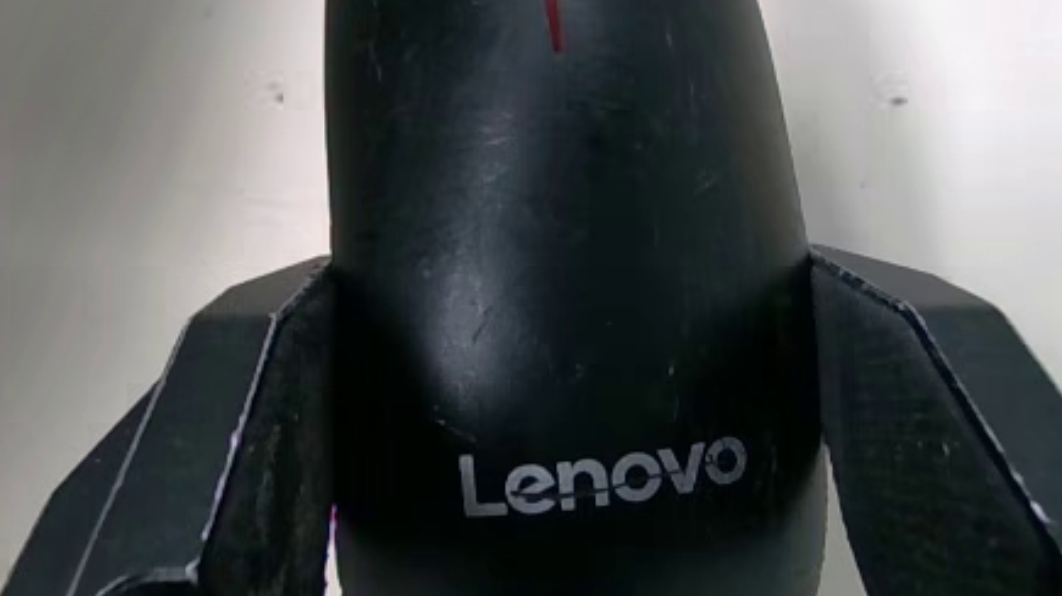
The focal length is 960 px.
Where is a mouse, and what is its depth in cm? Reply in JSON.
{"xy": [579, 465], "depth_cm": 7.9}
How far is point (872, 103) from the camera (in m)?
0.183
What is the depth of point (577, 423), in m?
0.080
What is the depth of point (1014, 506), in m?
0.058
